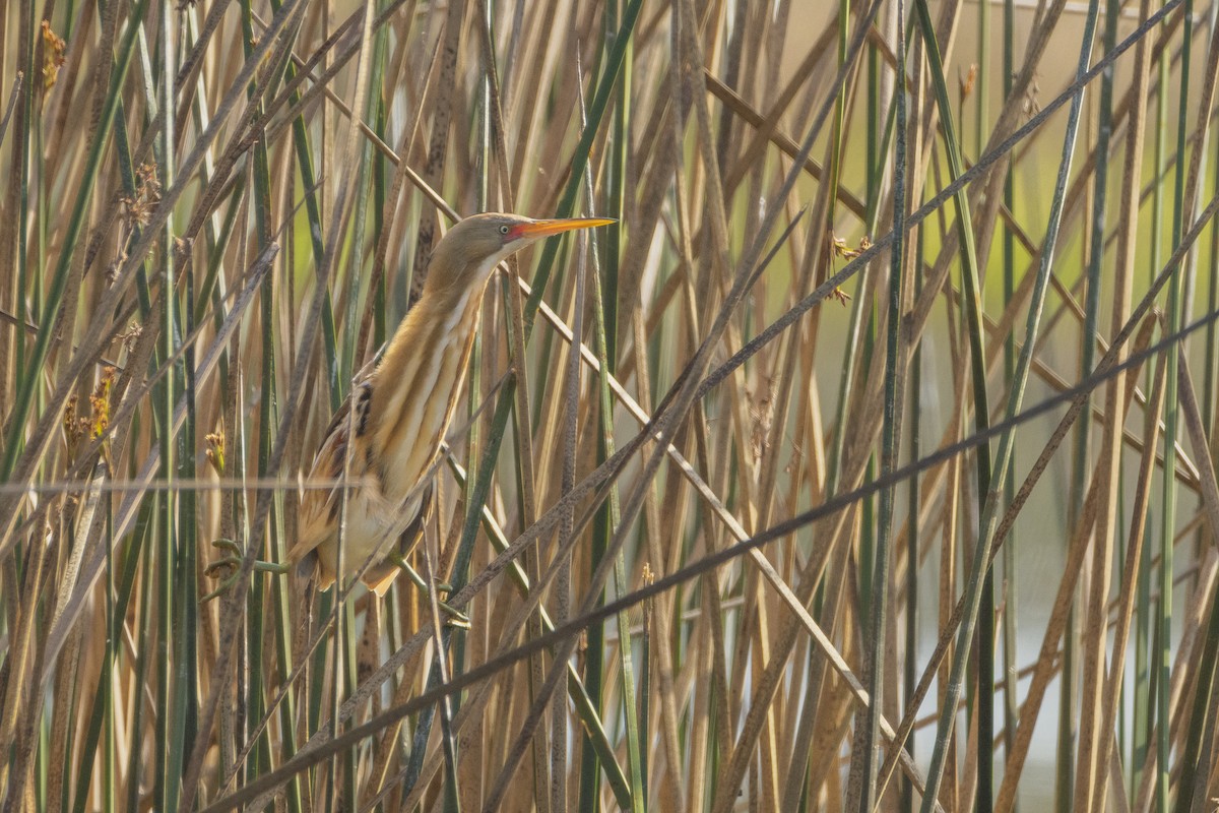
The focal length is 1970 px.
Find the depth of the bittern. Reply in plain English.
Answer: The bittern sits 91.3 centimetres from the camera.
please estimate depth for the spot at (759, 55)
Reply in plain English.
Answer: Relative to the camera, the spot at (759, 55) sits at a depth of 95.5 centimetres.
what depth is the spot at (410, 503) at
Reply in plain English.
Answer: Seen from the camera, the spot at (410, 503) lies at a depth of 90.7 centimetres.
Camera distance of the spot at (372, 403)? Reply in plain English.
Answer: The camera sees the spot at (372, 403) at a depth of 91.1 centimetres.
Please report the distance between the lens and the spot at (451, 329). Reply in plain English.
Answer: From the lens, the spot at (451, 329) is about 91.0 centimetres away.
